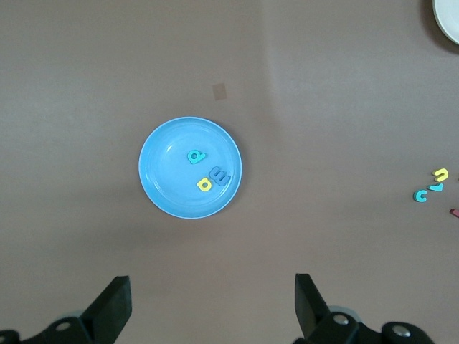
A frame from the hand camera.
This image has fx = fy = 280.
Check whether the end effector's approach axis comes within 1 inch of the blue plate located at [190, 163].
No
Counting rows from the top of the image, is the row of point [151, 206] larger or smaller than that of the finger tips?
Smaller
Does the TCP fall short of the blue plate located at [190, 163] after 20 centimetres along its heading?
Yes
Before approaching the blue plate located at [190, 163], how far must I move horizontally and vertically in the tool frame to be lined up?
7.3 centimetres to the left, 5.2 centimetres up
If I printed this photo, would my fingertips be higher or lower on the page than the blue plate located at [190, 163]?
Lower
